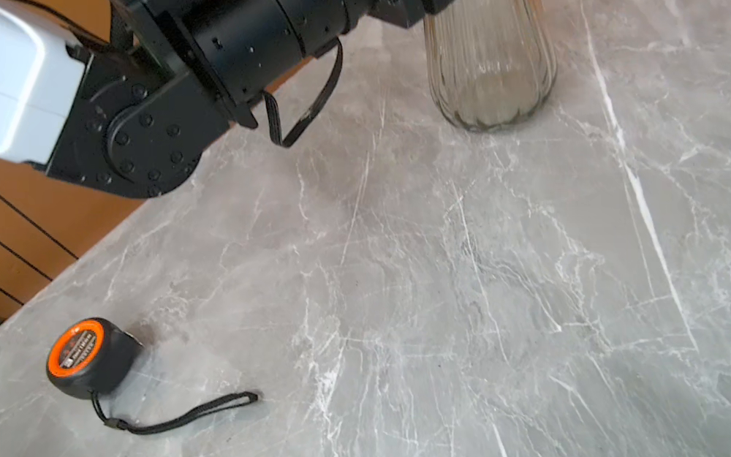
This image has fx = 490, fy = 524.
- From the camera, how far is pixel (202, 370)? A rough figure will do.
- 38 centimetres
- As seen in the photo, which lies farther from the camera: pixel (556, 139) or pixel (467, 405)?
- pixel (556, 139)
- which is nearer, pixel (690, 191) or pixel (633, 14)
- pixel (690, 191)
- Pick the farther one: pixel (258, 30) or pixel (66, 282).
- pixel (66, 282)
